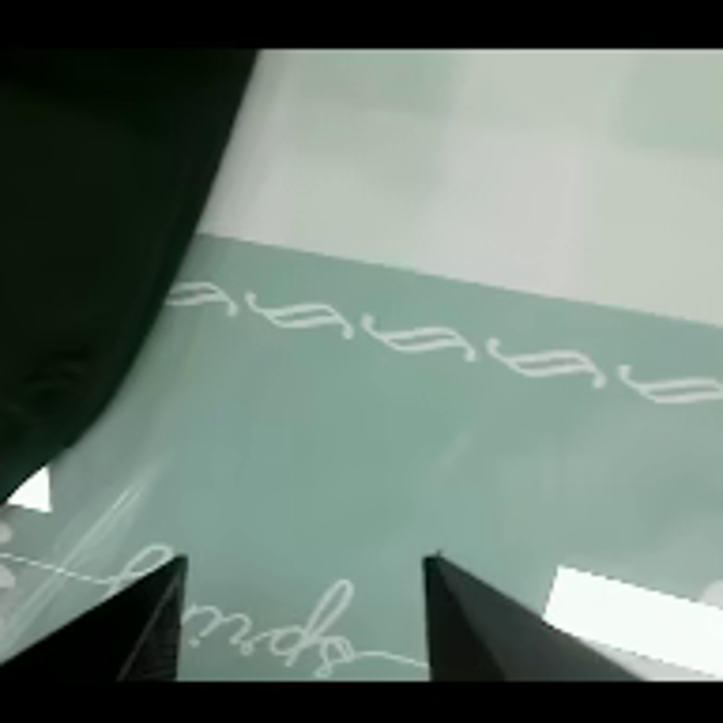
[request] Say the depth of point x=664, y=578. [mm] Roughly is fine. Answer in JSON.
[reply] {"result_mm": 285}
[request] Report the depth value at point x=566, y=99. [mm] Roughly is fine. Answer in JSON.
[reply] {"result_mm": 234}
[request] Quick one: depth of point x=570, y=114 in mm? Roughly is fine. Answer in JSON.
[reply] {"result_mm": 235}
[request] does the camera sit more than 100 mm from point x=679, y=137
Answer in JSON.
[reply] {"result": true}
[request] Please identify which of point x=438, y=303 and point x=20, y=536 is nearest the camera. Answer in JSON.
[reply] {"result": "point x=438, y=303"}
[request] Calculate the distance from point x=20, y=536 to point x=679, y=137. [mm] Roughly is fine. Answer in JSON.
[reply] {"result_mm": 264}
